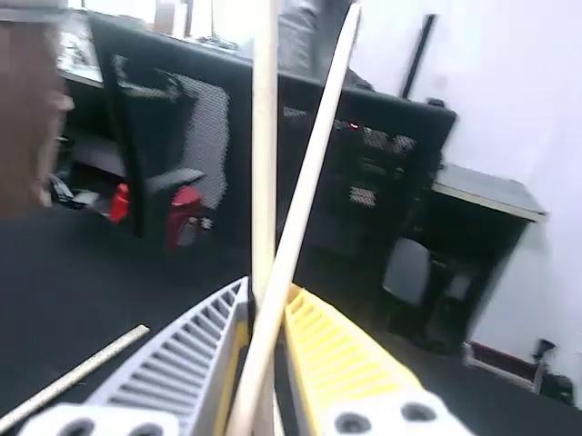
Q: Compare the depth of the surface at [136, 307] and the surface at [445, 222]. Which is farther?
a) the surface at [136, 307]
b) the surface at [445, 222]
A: b) the surface at [445, 222]
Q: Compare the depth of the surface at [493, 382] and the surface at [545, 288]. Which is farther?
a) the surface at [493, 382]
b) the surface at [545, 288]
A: b) the surface at [545, 288]
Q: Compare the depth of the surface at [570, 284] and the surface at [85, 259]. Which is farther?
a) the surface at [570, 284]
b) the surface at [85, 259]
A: a) the surface at [570, 284]
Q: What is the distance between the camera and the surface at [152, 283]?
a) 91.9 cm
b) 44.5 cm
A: b) 44.5 cm
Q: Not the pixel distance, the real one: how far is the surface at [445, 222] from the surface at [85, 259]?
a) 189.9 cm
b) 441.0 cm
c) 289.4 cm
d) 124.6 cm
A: d) 124.6 cm
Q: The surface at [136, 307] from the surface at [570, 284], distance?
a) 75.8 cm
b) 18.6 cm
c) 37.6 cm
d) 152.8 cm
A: d) 152.8 cm
